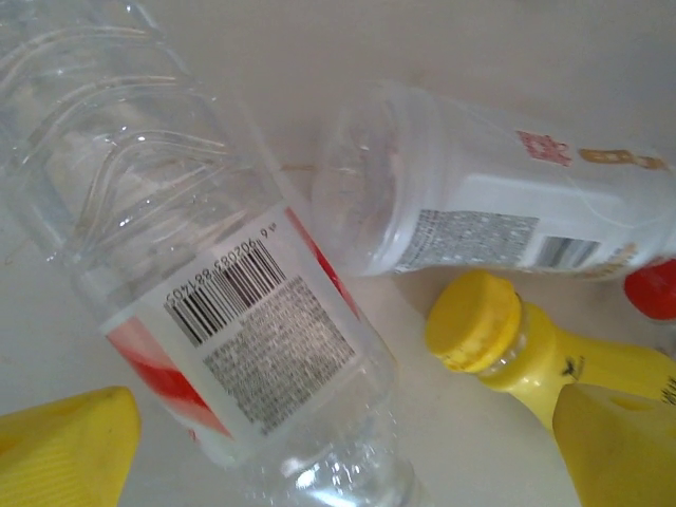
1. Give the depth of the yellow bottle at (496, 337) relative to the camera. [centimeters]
15.7 cm
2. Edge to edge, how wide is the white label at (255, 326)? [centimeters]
5.5 cm
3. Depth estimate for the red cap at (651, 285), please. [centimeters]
20.8 cm
